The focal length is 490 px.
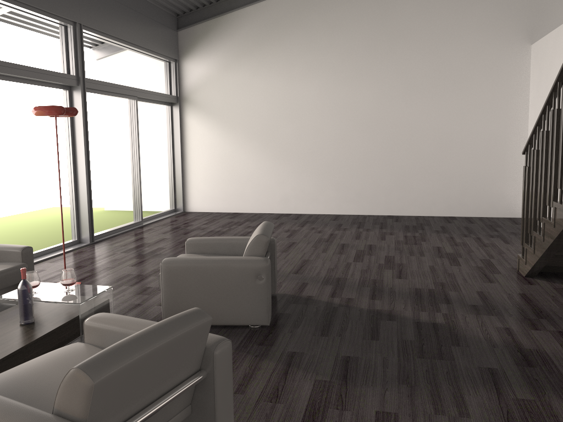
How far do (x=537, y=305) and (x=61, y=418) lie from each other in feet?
12.7

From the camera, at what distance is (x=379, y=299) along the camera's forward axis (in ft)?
14.3

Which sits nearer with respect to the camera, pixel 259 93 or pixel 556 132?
pixel 556 132

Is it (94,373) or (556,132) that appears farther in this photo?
(556,132)

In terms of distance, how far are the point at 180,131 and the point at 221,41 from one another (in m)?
1.96

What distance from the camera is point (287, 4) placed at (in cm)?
920

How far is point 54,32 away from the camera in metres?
8.84

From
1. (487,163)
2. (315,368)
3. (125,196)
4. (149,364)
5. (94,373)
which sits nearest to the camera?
(94,373)

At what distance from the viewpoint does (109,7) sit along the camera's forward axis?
736cm

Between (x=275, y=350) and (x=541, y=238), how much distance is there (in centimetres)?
270

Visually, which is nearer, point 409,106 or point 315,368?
point 315,368

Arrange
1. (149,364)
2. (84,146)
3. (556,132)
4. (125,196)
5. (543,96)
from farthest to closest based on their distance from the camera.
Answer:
(125,196)
(543,96)
(84,146)
(556,132)
(149,364)

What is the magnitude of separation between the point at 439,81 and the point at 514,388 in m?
6.91

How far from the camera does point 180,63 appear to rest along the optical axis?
9798mm

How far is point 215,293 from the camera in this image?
12.0 ft

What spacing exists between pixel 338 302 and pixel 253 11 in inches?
268

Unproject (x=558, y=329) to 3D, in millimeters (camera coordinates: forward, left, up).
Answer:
(3617, -2059, -1020)

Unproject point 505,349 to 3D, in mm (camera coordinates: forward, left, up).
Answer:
(3284, -1510, -1063)

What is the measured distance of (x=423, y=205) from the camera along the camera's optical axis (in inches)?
356

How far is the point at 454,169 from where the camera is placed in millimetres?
8856

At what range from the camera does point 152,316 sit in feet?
13.2

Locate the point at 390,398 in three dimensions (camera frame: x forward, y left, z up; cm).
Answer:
(269, -60, -114)

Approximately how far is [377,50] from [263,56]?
2167 mm
